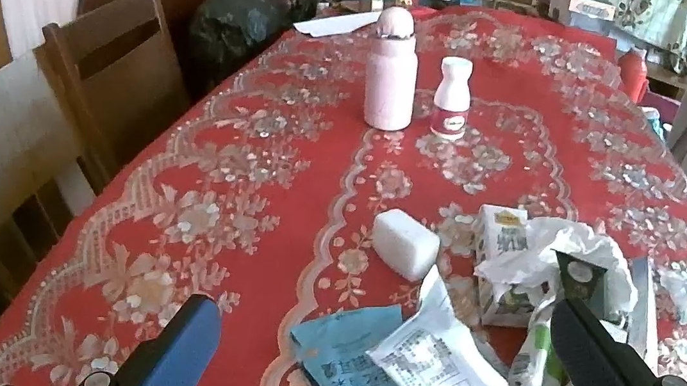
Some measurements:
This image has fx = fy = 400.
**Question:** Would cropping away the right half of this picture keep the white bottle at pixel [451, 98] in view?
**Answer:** No.

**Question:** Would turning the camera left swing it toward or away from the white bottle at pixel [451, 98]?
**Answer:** Away from.

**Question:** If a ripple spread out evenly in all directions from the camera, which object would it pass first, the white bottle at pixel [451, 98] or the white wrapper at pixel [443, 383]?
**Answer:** The white wrapper.

